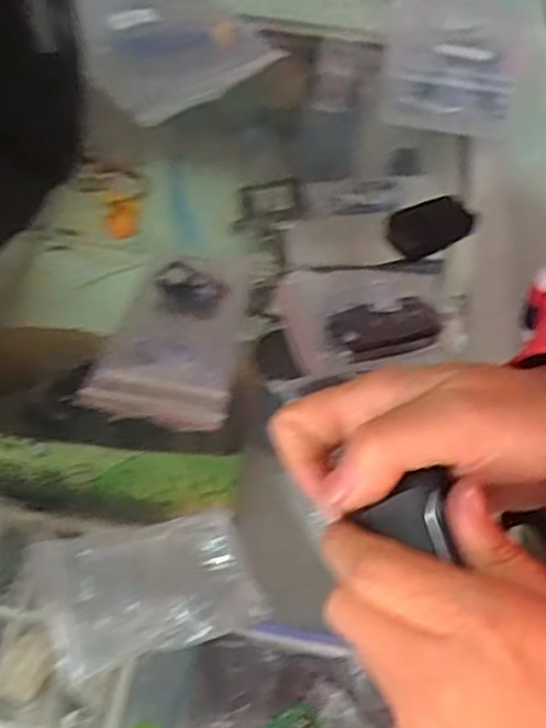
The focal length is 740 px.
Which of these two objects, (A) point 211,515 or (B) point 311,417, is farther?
(A) point 211,515

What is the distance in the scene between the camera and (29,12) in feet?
1.23

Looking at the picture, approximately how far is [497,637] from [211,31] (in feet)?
1.79

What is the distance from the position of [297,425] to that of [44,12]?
25.4 centimetres

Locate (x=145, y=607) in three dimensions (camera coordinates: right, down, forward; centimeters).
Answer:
(-5.6, 10.8, 31.4)

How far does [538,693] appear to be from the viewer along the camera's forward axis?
0.19 m

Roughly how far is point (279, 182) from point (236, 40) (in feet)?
1.11

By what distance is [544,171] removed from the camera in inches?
22.20

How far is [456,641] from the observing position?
0.625 ft

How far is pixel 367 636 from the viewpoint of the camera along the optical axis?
210mm

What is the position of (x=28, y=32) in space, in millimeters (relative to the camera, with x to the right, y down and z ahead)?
(-116, -153, 379)

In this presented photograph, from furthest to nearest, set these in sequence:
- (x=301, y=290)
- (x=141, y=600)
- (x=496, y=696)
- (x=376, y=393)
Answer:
(x=301, y=290) → (x=141, y=600) → (x=376, y=393) → (x=496, y=696)

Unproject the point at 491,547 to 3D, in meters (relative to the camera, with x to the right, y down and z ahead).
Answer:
(0.064, 0.054, 0.211)

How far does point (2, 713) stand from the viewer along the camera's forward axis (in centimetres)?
49.8

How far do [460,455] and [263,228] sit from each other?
685mm

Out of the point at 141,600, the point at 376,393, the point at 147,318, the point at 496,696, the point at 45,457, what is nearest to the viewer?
the point at 496,696

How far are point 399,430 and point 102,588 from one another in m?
0.17

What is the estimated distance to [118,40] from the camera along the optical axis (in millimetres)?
585

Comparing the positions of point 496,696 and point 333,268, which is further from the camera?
point 333,268

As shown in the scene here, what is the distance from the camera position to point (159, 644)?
31.0 cm

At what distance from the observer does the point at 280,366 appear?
69.6 centimetres

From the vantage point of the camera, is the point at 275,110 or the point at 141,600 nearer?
the point at 141,600

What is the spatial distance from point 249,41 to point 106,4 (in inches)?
4.28
